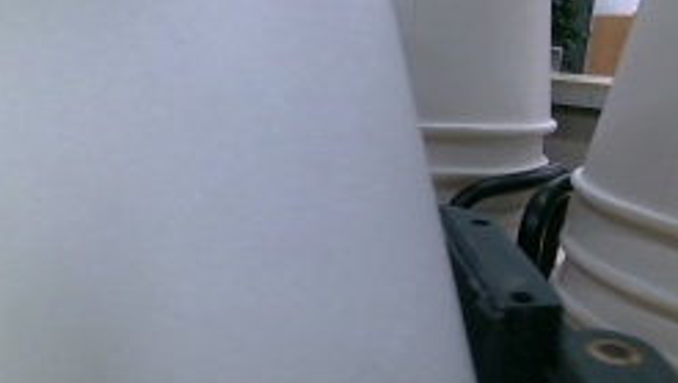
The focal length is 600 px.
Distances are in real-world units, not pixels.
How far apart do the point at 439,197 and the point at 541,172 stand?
3.4 centimetres

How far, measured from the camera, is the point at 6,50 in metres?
0.061

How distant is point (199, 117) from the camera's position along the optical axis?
0.063 meters

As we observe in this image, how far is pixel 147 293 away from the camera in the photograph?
0.055 metres

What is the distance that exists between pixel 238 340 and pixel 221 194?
15 millimetres

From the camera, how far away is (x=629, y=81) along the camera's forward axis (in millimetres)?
159

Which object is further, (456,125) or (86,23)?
(456,125)

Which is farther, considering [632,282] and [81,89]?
[632,282]

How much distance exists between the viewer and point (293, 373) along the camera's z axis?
0.056 meters

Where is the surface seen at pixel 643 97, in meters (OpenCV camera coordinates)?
(0.075, -0.023, 0.151)

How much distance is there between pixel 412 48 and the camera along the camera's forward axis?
19.2 cm

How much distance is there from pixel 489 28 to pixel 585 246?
0.075m

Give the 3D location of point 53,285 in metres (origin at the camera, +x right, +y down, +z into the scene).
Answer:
(-0.026, 0.009, 0.053)

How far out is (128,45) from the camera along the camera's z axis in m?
0.064

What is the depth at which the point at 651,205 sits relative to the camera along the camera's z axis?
143 mm

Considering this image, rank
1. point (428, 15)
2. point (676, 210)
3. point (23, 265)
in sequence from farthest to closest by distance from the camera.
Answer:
point (428, 15) > point (676, 210) > point (23, 265)

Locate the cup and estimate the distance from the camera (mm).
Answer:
(119, 232), 56 mm
